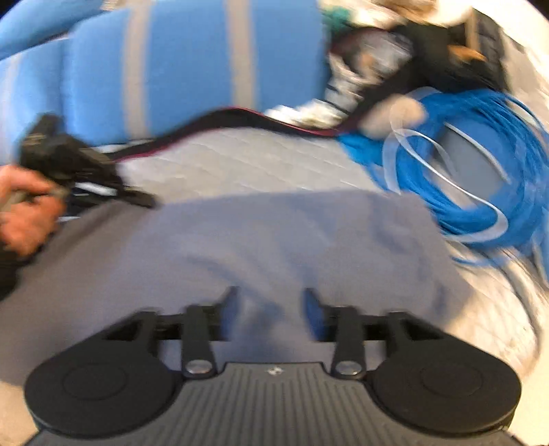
### How far is the spot at pixel column 173, row 305 from where the picture was taken? (in centimeters) Tell me briefly.
Somewhere near 18.3 cm.

### Work out how far the spot at pixel column 142, row 100 is from the camera's viewpoint. (in centimeters) Answer in a sentence.
It's 40.1 cm away.

### What's the camera depth reading for the spot at pixel column 244, row 176? (in centimeters) Tell me briefly.
Close to 34.0 cm.

